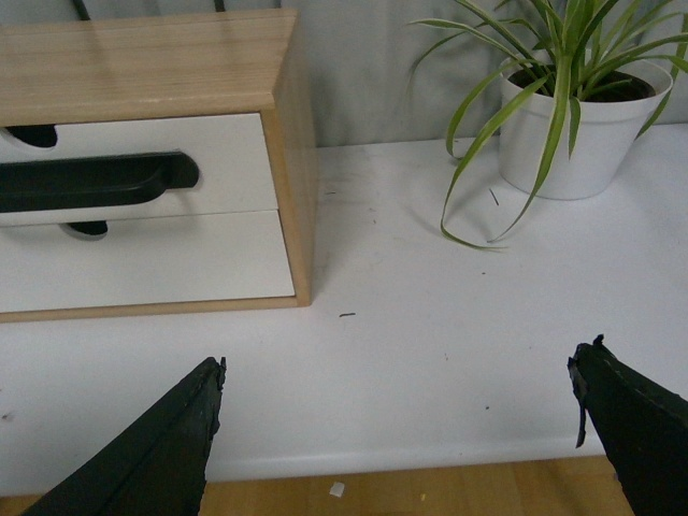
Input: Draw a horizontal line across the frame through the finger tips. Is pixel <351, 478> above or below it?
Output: Below
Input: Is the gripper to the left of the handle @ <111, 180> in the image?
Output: Nope
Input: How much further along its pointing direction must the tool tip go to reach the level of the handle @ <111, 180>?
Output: 0.209 m
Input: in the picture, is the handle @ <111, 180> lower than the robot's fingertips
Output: Nope
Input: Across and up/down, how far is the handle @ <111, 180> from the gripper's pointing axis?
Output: 0.171 m left, 0.028 m down
